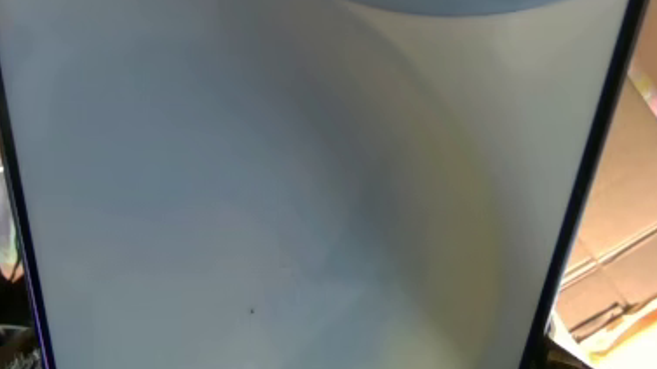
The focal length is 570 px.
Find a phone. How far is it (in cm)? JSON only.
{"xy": [311, 28], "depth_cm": 6.5}
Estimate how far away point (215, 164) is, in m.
0.07
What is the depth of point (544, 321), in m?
0.08
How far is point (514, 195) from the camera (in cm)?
7.2
